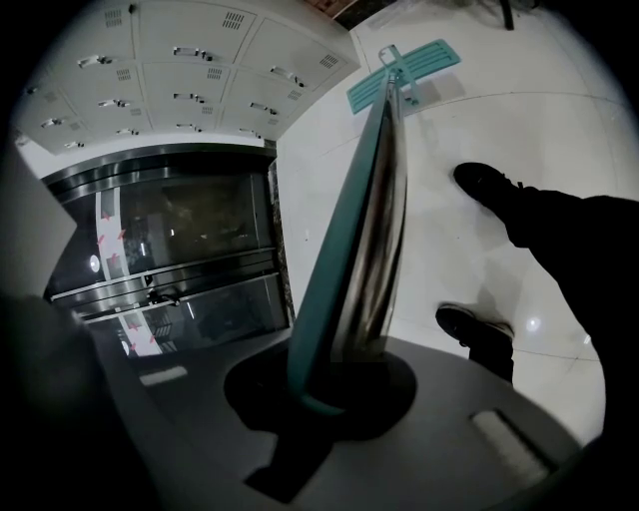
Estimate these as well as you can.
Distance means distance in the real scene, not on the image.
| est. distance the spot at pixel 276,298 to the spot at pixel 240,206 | 32.2in |
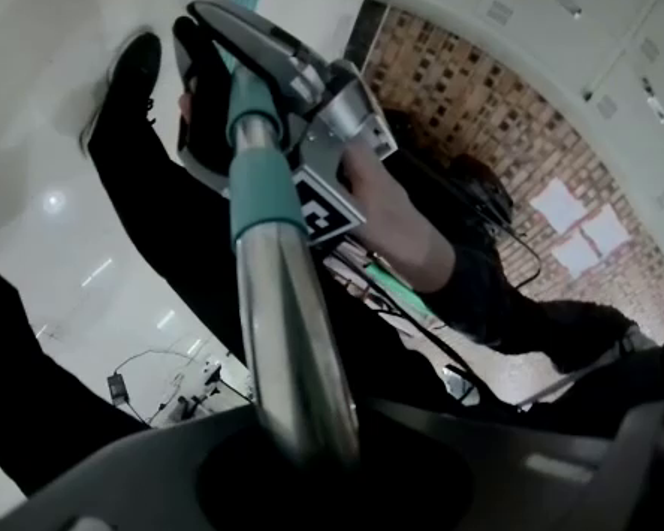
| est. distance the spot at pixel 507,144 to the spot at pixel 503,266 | 29.4in |
